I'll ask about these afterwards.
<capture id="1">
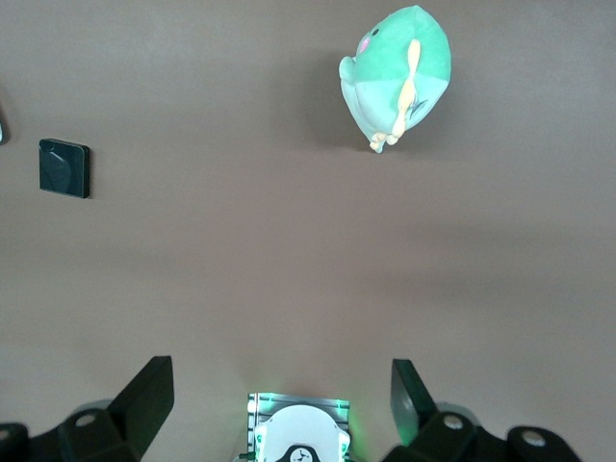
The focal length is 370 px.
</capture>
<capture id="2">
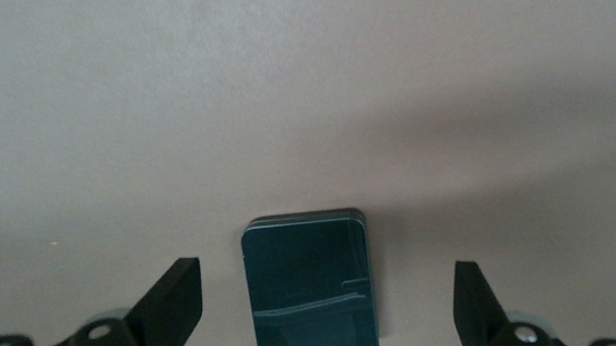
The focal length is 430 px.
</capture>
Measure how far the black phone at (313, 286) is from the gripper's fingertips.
10 cm
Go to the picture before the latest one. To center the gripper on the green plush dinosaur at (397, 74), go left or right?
Right
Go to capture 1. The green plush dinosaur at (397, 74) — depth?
37 cm
